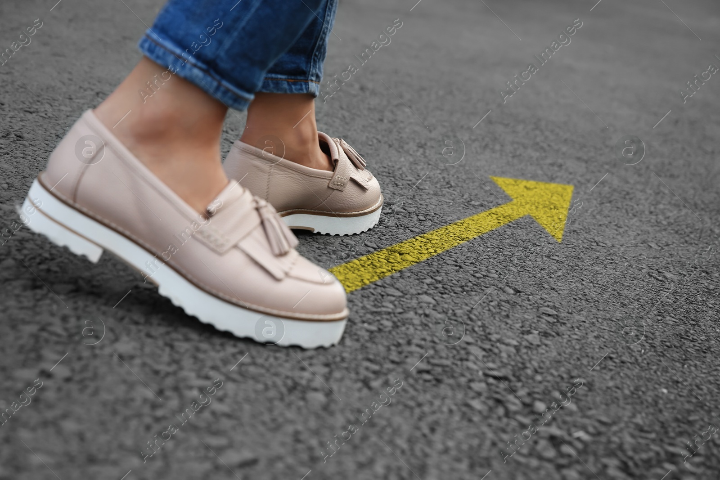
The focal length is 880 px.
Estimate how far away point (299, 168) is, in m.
0.82
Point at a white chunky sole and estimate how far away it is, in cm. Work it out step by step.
Pixel: (168, 278)
Edge pixels: (24, 206), (333, 344)
Span in the image = √((333 − 24)² + (344 − 206)²) = 338 px
Real span ≈ 25.5 cm
Depth = focal length × real span ÷ span in the image = 880 × 25.5 ÷ 338 = 66.4 cm
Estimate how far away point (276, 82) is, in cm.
77.4
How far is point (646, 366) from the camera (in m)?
0.75
